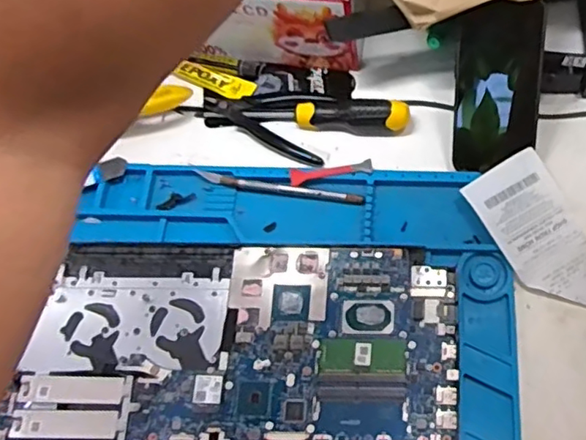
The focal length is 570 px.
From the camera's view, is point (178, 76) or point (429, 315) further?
point (178, 76)

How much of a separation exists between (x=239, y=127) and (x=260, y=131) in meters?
0.02

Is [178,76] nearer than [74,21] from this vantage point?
No

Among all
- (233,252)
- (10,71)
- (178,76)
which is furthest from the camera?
(178,76)

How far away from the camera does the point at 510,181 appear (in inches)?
18.94

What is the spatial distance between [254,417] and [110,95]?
0.954 feet

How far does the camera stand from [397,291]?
0.46 meters

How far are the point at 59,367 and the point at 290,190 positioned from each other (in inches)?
9.21

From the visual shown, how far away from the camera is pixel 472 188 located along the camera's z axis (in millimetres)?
485

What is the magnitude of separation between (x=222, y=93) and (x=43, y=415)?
0.32m

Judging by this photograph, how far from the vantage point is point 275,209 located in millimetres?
534

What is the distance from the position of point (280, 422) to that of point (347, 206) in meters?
0.19

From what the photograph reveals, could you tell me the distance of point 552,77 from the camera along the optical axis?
51.3 cm

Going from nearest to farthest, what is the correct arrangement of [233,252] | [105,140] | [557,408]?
[105,140]
[557,408]
[233,252]

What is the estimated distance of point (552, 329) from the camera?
1.442 ft

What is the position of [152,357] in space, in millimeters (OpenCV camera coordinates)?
(-108, 112, 490)

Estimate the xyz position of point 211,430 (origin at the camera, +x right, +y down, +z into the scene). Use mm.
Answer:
(-60, 162, 452)

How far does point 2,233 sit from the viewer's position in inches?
8.45

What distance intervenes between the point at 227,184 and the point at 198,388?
18.5cm

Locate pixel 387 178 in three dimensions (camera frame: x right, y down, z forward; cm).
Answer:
(8.7, -3.8, 51.8)

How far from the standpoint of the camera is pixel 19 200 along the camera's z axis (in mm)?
220

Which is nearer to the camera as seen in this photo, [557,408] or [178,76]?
[557,408]

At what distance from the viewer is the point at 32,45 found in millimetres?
210
